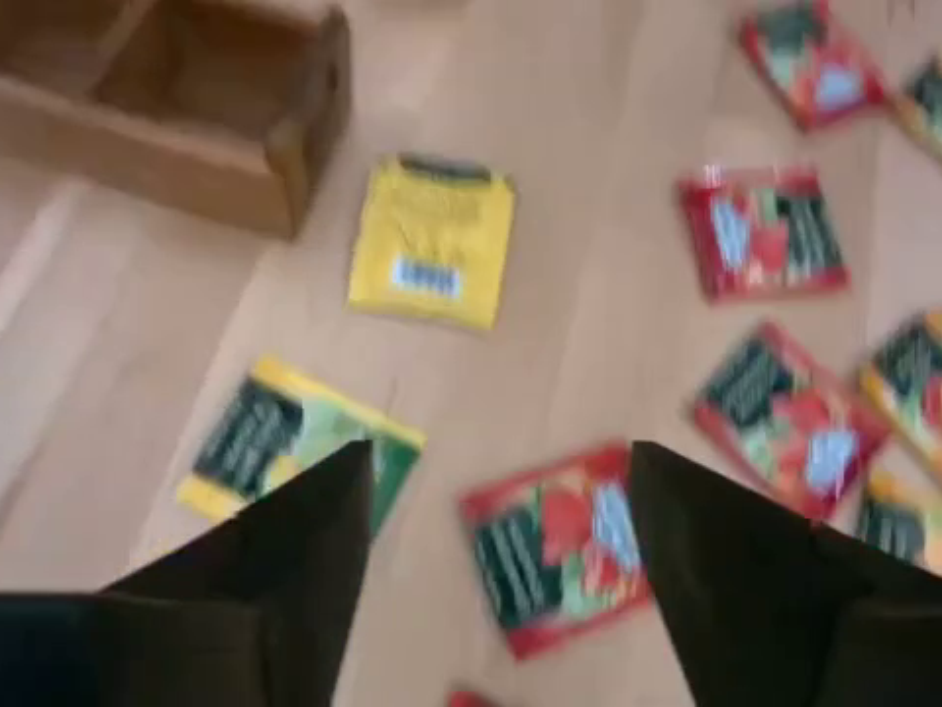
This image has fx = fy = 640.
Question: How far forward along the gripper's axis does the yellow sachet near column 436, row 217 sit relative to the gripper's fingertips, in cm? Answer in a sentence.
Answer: The forward offset of the yellow sachet near column 436, row 217 from the gripper's fingertips along the tool axis is 19 cm.

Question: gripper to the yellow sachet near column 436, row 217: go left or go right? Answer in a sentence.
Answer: The yellow sachet near column 436, row 217 is positioned to the gripper's left.

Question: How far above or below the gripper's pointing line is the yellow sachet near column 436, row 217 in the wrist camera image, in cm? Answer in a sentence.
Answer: In the wrist camera image, the vertical offset of the yellow sachet near column 436, row 217 from the gripper's pointing line is 2 cm up.

